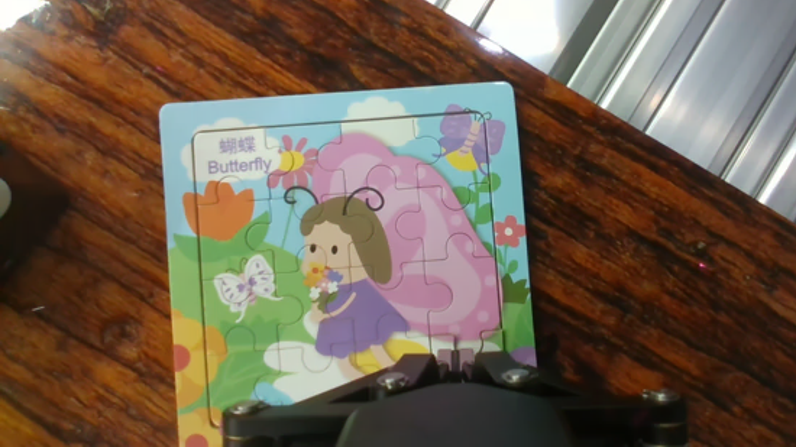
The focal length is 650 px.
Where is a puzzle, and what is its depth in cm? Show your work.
Position in the image: (345, 201)
Endpoints: (171, 275), (525, 251)
Span in the image = √((525 - 171)² + (275 - 251)²) = 355 px
True span ≈ 14.7 cm
Distance from the camera = focal length × true span / span in the image = 650 × 14.7 / 355 = 26.9 cm
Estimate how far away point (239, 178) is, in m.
0.273
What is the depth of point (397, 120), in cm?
27.7
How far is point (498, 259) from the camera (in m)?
0.276
